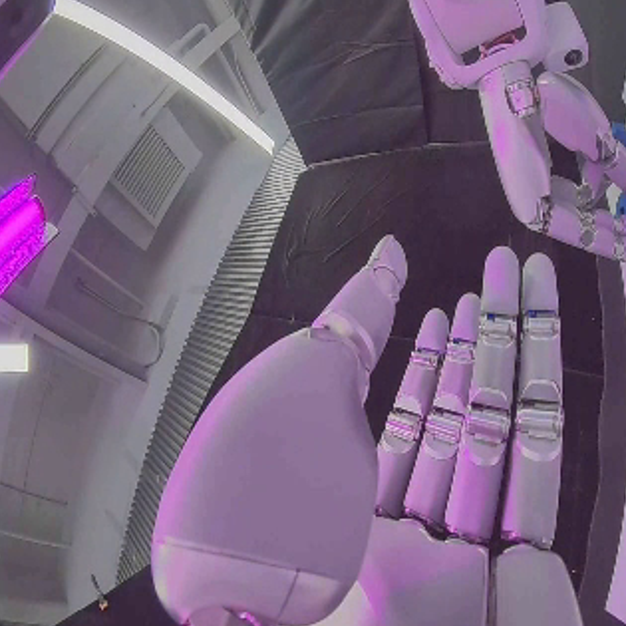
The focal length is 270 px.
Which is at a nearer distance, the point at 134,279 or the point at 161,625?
the point at 161,625

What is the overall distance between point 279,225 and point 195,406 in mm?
850

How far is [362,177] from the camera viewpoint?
119.5 cm

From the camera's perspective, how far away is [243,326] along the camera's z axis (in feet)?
4.034

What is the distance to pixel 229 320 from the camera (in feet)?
4.410

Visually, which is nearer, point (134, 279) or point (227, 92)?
point (134, 279)

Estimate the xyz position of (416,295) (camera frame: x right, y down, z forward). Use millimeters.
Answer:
(323, -51, 813)

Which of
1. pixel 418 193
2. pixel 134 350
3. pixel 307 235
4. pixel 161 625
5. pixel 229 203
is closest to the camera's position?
pixel 161 625

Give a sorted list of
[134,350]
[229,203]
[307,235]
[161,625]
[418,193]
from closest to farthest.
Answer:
1. [161,625]
2. [418,193]
3. [307,235]
4. [134,350]
5. [229,203]

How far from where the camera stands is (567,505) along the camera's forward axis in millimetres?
365

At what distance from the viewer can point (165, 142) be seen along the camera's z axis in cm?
163.0

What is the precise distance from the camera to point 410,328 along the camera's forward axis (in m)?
0.778

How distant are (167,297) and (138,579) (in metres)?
1.406

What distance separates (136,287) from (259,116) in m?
1.662

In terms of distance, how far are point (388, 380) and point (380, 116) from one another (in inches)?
37.61

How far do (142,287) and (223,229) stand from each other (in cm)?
63.4

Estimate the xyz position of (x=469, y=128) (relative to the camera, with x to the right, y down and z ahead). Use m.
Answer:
(0.653, -0.673, 0.969)

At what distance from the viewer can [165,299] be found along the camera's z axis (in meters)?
1.678

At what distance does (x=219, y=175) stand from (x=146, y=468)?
1.726 m

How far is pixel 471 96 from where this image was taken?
0.877 m

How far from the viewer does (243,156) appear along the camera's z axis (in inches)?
82.80

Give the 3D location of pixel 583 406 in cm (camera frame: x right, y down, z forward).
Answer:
(65.8, 16.0, 43.0)

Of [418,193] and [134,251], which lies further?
[134,251]
